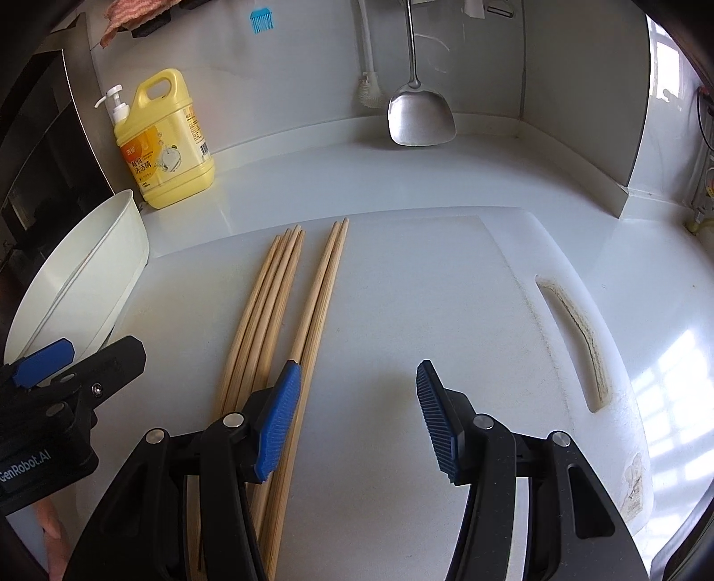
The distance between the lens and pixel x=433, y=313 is 5.9 inches.
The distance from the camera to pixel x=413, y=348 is 5.5 inches.
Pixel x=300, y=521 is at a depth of 3.6 inches.
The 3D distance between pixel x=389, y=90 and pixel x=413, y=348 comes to 15.6 inches.
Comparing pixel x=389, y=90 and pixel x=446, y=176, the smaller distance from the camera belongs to pixel x=446, y=176.
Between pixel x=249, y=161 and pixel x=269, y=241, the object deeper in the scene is pixel x=249, y=161.
